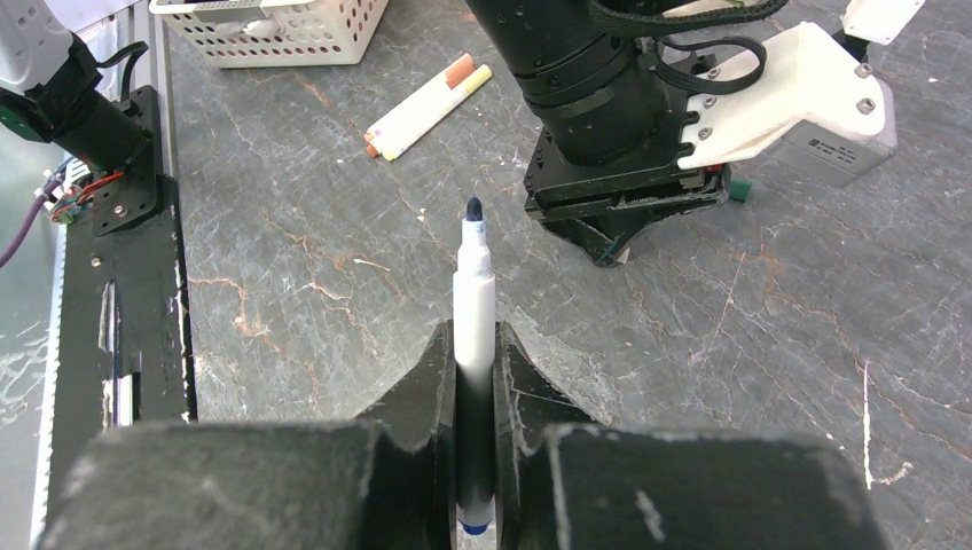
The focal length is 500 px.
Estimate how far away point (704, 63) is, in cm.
23.1
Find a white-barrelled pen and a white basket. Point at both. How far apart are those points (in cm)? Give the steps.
White-barrelled pen: pixel (473, 281), depth ≈ 10.3 cm
White basket: pixel (322, 29), depth ≈ 45.9 cm
Gap across the image ≈ 27.5 cm
Depth gap = 45.9 − 10.3 = 35.6 cm
Straight-line distance = √(gap across the image² + depth gap²) = √(27.5² + 35.6²) = 45.0 cm
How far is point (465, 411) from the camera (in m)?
0.083
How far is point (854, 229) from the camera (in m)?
0.309
